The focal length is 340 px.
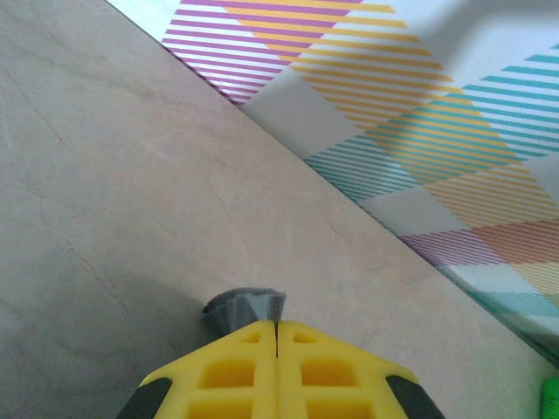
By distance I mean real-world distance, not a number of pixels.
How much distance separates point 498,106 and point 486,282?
0.325 meters

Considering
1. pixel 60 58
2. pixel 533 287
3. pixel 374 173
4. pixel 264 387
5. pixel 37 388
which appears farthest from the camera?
pixel 533 287

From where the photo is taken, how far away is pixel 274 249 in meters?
0.327

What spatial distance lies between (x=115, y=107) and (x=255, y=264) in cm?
17.5

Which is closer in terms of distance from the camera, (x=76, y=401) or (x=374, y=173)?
(x=76, y=401)

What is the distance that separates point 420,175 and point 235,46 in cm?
20.1

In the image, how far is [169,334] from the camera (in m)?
0.265

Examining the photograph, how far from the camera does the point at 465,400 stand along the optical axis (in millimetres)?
451

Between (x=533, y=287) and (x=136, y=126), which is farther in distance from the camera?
(x=533, y=287)

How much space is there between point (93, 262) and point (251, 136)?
0.576 feet

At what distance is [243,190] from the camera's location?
12.48 inches

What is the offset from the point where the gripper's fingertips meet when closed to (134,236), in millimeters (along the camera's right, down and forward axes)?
(-107, -15, 169)

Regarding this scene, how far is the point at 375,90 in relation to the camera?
0.255 m

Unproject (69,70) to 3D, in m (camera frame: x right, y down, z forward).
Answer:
(-0.152, -0.104, 0.252)

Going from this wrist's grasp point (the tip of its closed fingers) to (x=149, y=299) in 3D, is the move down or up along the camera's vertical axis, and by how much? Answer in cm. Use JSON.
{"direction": "down", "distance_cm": 3.3}

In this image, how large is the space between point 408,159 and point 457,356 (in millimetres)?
310

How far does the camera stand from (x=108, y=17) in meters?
0.273

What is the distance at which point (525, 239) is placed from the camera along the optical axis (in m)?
0.349

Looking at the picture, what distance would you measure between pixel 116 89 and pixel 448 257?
0.425 metres

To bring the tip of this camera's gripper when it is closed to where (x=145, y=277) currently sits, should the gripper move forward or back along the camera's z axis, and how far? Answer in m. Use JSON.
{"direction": "forward", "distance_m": 0.169}

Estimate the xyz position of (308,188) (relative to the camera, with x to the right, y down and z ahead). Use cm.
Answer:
(3.6, -2.4, 35.9)

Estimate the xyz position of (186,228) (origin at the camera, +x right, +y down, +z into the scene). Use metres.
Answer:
(-0.073, 0.015, 0.284)

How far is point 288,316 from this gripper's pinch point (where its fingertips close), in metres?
0.241

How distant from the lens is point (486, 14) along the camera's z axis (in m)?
0.183

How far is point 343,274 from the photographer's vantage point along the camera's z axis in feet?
1.208

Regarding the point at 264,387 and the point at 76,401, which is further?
the point at 76,401

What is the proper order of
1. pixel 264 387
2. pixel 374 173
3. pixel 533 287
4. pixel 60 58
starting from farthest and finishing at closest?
pixel 533 287 > pixel 374 173 > pixel 60 58 > pixel 264 387
